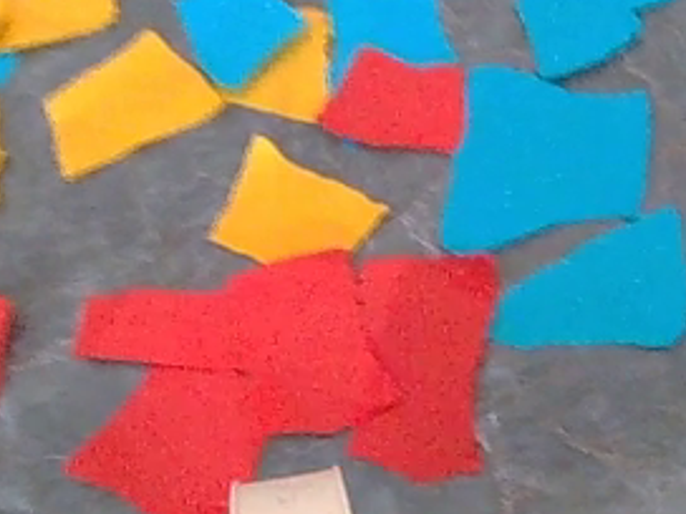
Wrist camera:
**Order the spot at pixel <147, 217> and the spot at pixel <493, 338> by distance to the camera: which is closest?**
spot at pixel <493, 338>

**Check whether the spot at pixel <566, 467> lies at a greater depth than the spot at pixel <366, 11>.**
no

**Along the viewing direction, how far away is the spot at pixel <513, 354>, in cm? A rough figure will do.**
29

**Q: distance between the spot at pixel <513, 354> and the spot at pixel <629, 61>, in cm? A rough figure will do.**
11

